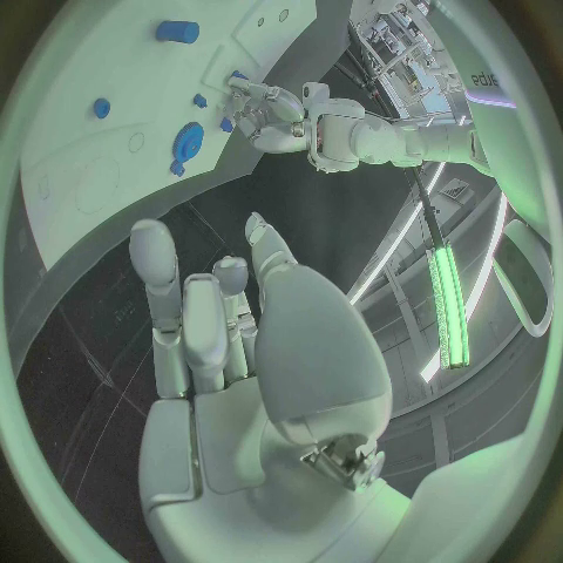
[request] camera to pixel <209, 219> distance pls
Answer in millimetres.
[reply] Estimated at 1025 mm.
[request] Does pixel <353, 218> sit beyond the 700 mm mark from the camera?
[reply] Yes.
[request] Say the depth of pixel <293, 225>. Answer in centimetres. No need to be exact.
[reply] Roughly 111 cm from the viewpoint.
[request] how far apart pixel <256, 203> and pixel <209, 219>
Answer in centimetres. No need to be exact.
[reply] About 34 cm, straight-line.
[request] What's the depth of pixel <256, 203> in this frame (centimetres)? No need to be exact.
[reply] Somewhere near 104 cm.
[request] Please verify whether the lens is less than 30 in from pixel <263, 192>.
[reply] No.
